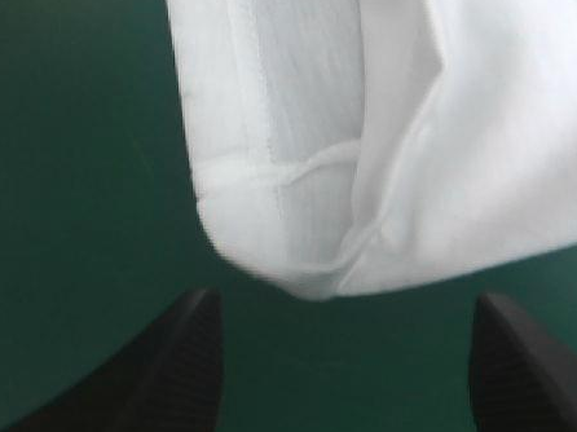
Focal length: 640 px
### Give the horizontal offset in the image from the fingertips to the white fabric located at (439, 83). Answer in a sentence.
The lateral shift required before the jaws line up with the white fabric located at (439, 83) is 20 millimeters right.

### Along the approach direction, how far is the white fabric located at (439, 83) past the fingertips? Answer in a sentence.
The forward distance from the fingertips along the approach axis to the white fabric located at (439, 83) is 31 millimeters.

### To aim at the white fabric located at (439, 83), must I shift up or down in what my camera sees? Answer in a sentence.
Seen from the hand camera, aiming at the white fabric located at (439, 83) calls for a shift up.

